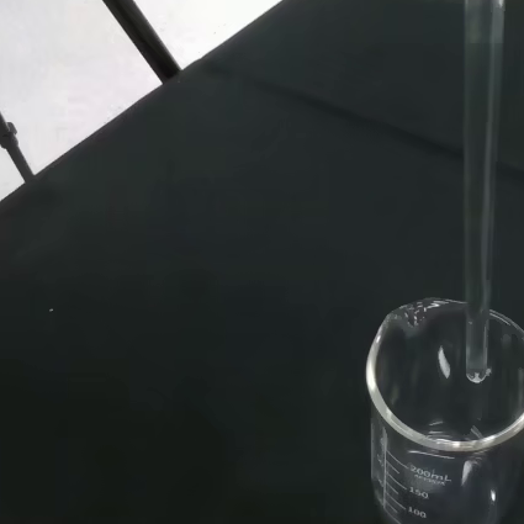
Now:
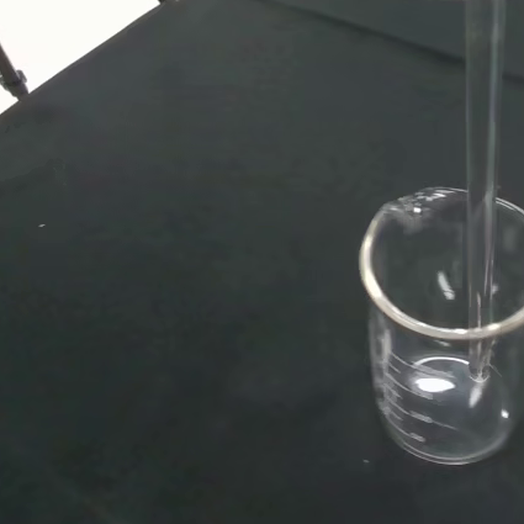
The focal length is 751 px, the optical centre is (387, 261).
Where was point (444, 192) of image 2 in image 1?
[440, 303]
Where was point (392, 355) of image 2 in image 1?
[392, 457]
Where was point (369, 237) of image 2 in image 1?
[373, 347]
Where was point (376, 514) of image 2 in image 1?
out of view
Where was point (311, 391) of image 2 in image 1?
[311, 478]
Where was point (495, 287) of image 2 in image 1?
[485, 388]
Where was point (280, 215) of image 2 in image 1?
[282, 300]
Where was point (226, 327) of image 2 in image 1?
[230, 412]
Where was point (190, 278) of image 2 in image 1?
[196, 362]
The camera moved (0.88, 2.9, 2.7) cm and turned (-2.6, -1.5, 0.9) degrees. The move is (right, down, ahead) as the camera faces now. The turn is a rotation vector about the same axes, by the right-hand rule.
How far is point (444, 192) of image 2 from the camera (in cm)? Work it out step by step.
Same point in image 1: (440, 303)
Lens distortion: small
With the camera's turn undone = (440, 303) rotated by (2.6, 1.5, -0.9) degrees = (460, 268)
Parallax in y = 268 - 192 = 76 px
Pixels from centre = 268 - 261 = 7 px
Depth = (focal length * move down - pixels from centre * move ahead) / parallax = (751 * 2.9 - 7 * 2.7) / 76 = (2177.9 - 18.9) / 76 = 2159 / 76 = 28.4 cm
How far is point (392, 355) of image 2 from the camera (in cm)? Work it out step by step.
Same point in image 1: (392, 457)
Lens distortion: small
With the camera's turn undone = (392, 457) rotated by (2.6, 1.5, -0.9) degrees = (414, 421)
Parallax in y = 421 - 355 = 66 px
Pixels from centre = 421 - 261 = 160 px
Depth = (focal length * move down - pixels from centre * move ahead) / parallax = (751 * 2.9 - 160 * 2.7) / 66 = (2177.9 - 432) / 66 = 1745.9 / 66 = 26.5 cm
